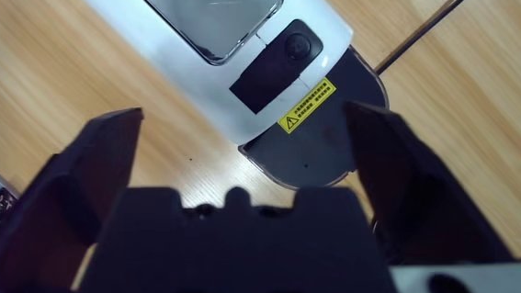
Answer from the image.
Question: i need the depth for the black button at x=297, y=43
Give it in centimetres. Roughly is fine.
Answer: I'd say 13 centimetres.

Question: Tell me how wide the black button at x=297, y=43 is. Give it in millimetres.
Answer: It measures about 12 millimetres.

